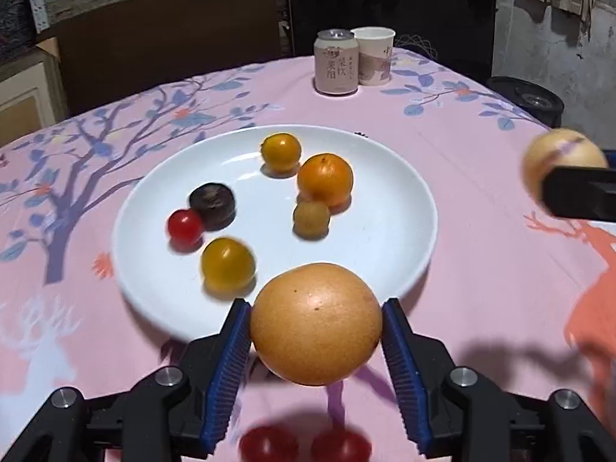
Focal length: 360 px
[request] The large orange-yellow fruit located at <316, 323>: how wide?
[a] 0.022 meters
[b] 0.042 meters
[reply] [b] 0.042 meters
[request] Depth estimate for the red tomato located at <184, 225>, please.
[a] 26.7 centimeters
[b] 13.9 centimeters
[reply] [a] 26.7 centimeters
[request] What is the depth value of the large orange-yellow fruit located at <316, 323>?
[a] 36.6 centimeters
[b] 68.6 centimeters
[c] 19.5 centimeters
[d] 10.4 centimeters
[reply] [d] 10.4 centimeters
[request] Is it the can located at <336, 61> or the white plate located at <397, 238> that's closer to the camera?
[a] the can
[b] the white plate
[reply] [b] the white plate
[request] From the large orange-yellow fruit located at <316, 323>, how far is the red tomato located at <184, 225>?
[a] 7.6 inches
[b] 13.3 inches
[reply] [a] 7.6 inches
